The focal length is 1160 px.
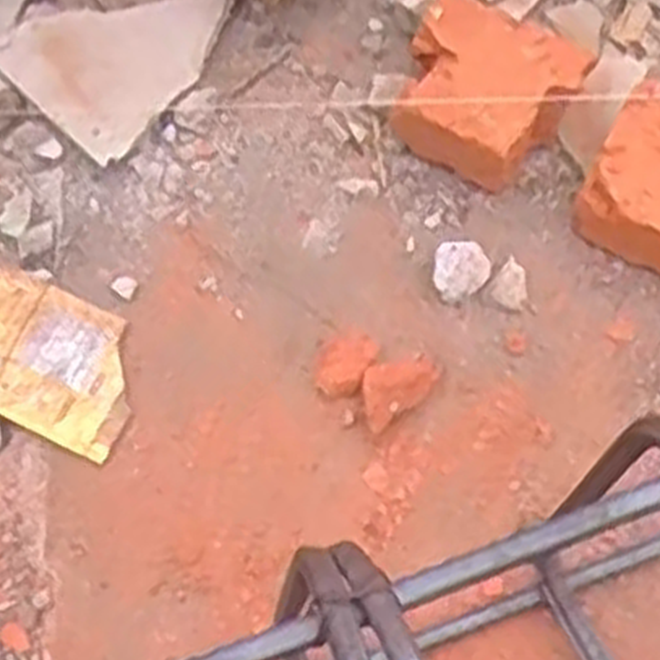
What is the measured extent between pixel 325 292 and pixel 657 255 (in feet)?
0.54

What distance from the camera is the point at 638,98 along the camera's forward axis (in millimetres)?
591

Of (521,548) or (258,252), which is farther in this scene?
(258,252)

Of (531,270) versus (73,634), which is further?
(531,270)

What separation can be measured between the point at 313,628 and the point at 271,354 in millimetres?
255

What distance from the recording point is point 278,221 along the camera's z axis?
61.1cm

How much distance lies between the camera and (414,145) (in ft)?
2.05

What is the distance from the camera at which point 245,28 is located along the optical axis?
648 millimetres

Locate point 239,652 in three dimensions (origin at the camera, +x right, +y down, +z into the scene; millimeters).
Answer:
(-27, 95, 336)

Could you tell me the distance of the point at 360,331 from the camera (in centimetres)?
58.2

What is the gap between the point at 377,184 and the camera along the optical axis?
62.1 centimetres

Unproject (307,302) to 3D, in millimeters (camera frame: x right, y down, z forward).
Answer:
(-12, -14, 595)

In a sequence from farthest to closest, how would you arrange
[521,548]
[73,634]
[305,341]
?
[305,341] > [73,634] > [521,548]

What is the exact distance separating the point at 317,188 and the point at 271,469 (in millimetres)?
156

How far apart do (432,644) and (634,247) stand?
0.725 feet

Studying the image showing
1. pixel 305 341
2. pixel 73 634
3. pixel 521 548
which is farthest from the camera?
pixel 305 341

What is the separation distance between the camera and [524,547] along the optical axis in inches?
14.07

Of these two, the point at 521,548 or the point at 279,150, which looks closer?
the point at 521,548

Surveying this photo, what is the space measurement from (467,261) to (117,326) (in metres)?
0.18

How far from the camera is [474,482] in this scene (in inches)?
22.16

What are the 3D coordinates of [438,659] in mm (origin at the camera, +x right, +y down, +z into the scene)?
(50, 152, 528)

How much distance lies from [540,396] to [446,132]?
14.0cm

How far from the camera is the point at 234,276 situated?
59.9cm
